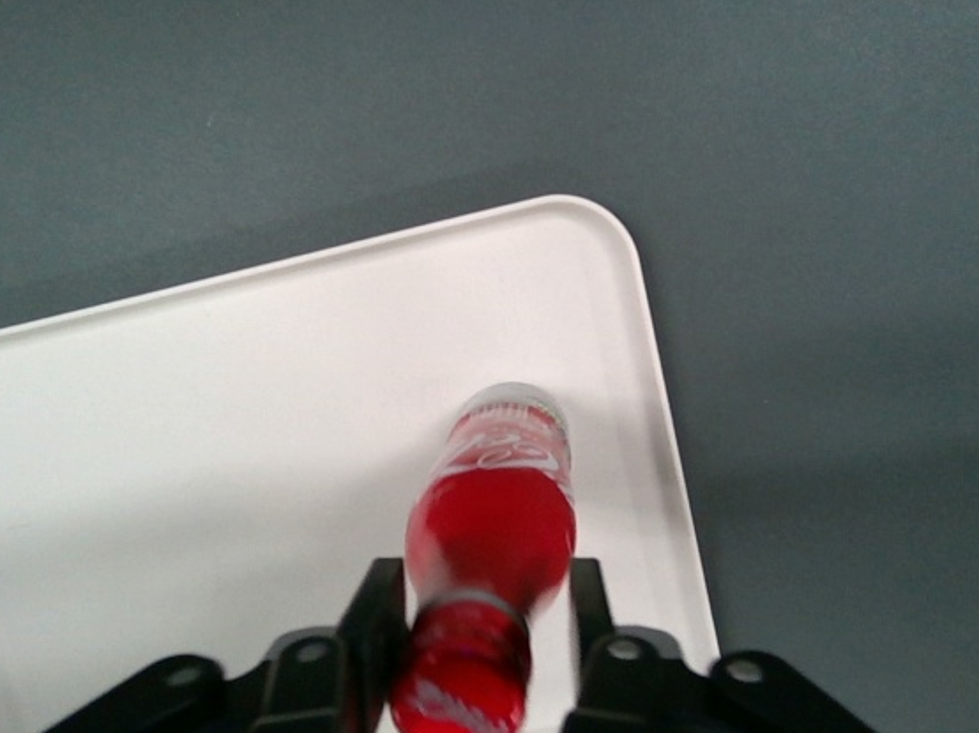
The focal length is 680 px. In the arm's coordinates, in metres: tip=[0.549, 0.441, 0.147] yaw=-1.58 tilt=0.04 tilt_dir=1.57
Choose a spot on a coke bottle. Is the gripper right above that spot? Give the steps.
Coke bottle: pixel (486, 546)
Going straight down, the gripper lands at: (477, 594)
Offset right in the image ~ 0.001 m
Offset up in the image ~ 0.007 m
Image right, in the arm's axes = (cos(yaw), sin(yaw)) = (cos(-1.58), sin(-1.58)) = (-0.009, -1.000)
Image up, in the arm's axes = (-sin(yaw), cos(yaw)) = (1.000, -0.009)
Move = offset right * image right + offset up * image up = 0.001 * (-0.009, -1.000) + 0.007 * (1.000, -0.009) = (0.007, -0.001) m
New position = tip + move = (0.549, 0.441) + (0.007, -0.001) = (0.556, 0.440) m
Length of the move = sqrt(0.007**2 + (-0.001)**2) = 0.007 m
Lined up (within 0.02 m)? 0.007 < 0.02, so yes
